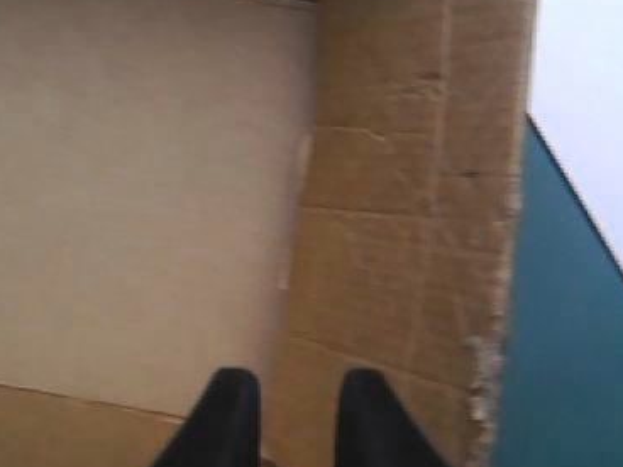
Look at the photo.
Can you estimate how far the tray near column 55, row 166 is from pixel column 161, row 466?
As the crow flies, pixel column 161, row 466 to the tray near column 55, row 166 is 0.266 m.
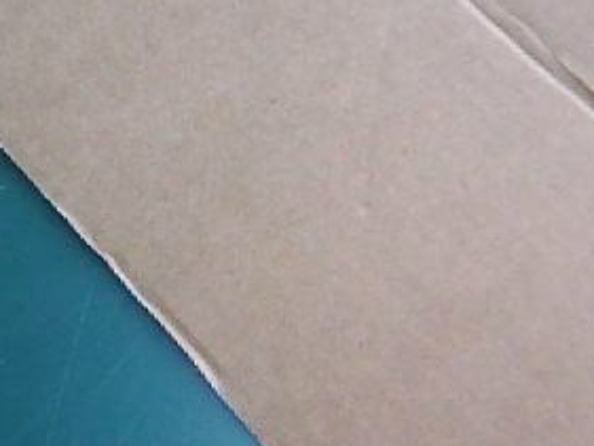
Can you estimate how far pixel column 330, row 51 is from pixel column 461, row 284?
As the crow flies, pixel column 461, row 284 to pixel column 330, row 51 is 0.065 m.
